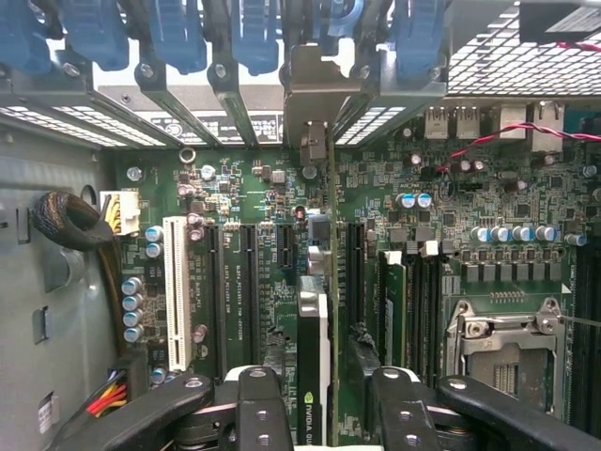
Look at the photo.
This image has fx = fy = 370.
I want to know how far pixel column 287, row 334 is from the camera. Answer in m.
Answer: 0.22
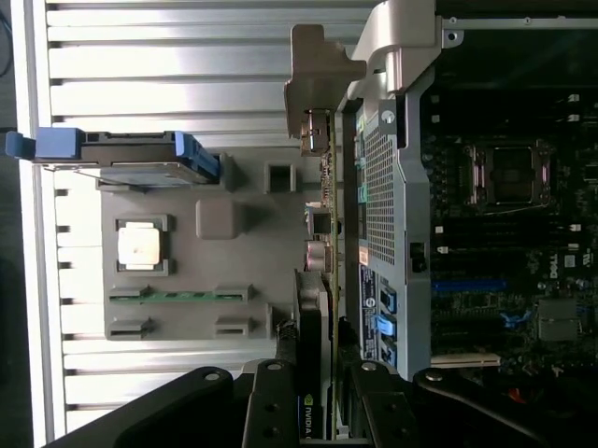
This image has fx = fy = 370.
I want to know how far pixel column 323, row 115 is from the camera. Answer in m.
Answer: 0.14
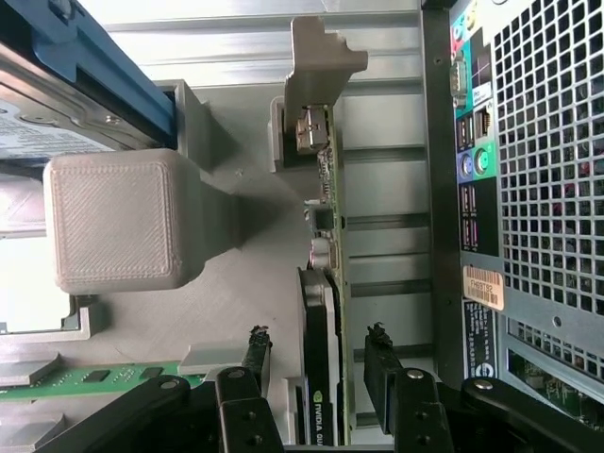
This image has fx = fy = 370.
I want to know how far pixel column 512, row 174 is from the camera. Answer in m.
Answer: 0.15
